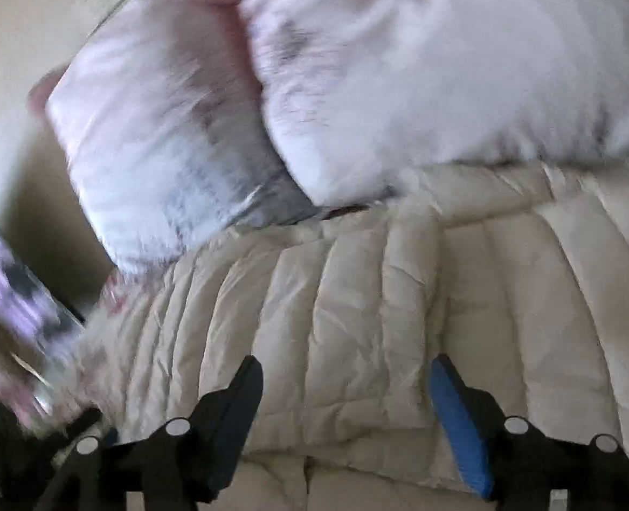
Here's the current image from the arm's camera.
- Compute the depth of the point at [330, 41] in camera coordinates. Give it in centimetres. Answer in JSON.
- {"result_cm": 26.6}
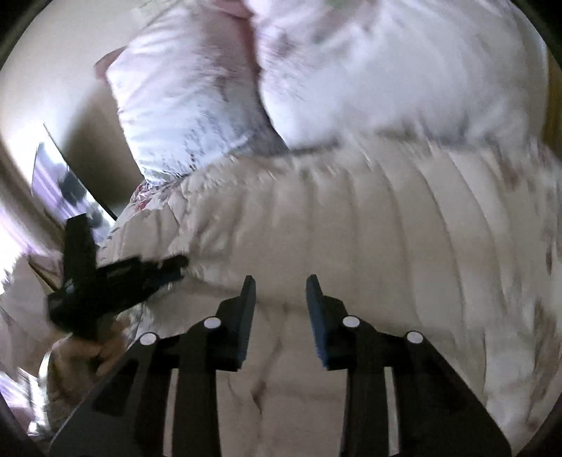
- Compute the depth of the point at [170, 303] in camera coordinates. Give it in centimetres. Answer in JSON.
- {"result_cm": 22.2}
